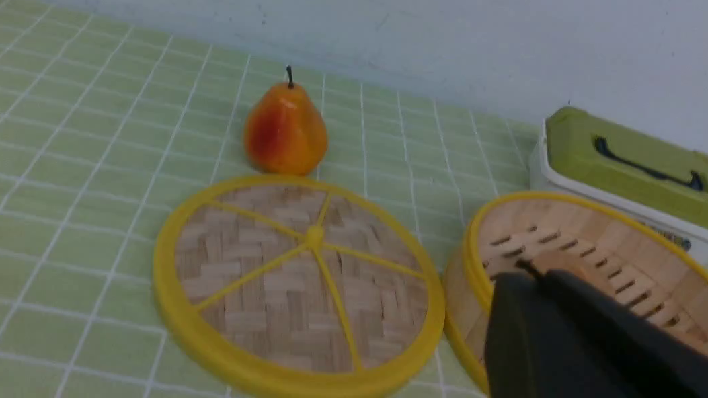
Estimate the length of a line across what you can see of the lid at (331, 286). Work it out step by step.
Physical span ≈ 22.3 cm
Edges: (153, 286), (441, 286)
Span in pixels = 441 − 153 = 288 px
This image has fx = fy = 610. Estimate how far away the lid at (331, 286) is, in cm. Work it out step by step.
Depth = focal length × physical span / span in pixels = 610 × 22.3 / 288 = 47.2 cm
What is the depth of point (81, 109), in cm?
59.2
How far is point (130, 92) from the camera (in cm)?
64.0
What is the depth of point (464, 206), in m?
0.622
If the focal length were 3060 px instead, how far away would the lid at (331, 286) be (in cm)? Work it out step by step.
Depth = focal length × physical span / span in pixels = 3060 × 22.3 / 288 = 236.9 cm
